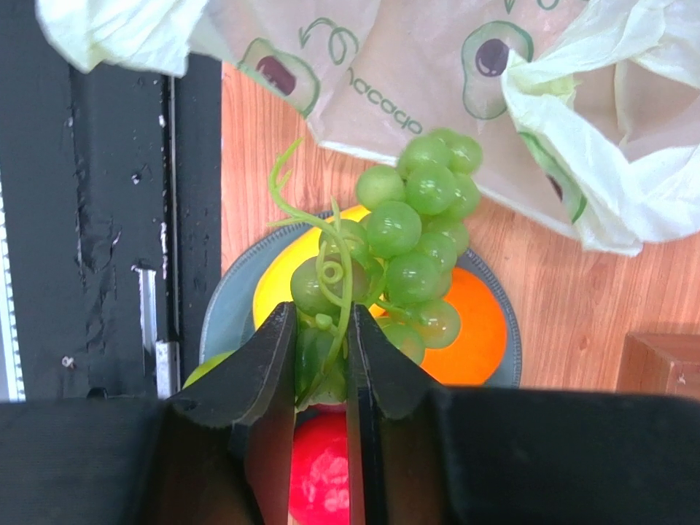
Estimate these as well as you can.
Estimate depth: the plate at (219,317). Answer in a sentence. Its depth is about 318 mm.
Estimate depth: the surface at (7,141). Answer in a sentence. Its depth is about 305 mm.
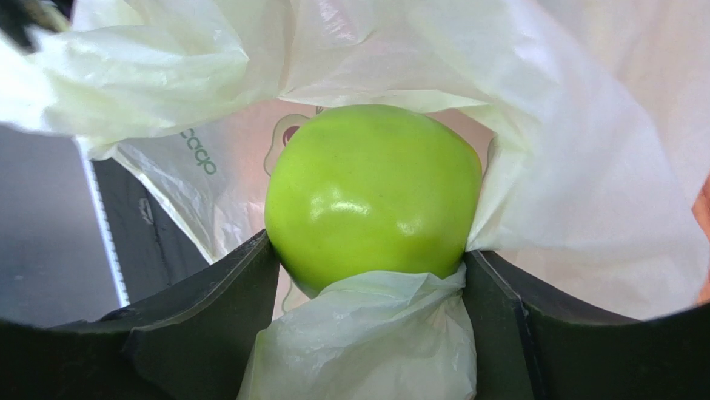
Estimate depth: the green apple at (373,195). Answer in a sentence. Its depth is about 113 mm.
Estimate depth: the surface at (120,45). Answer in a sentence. Its depth is about 117 mm.
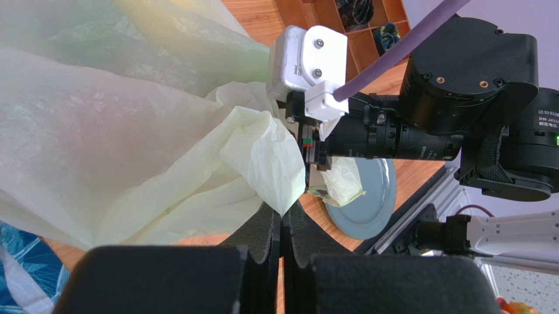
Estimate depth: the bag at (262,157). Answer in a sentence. Its depth is about 120 mm.
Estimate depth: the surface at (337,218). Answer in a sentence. Its depth is about 490 mm.
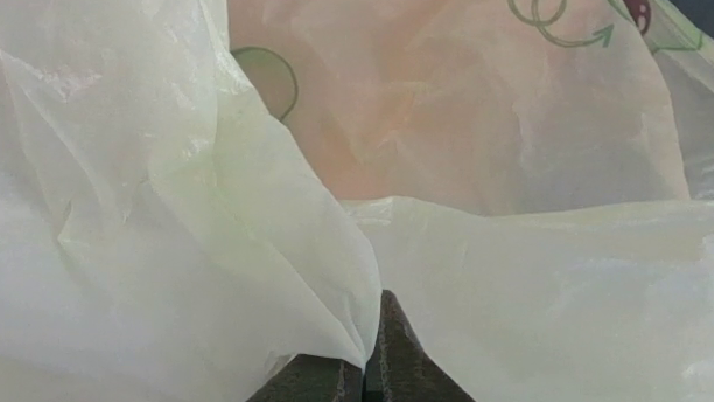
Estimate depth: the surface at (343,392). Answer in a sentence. Its depth is about 95 mm.
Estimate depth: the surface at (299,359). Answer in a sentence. Its depth is about 107 mm.
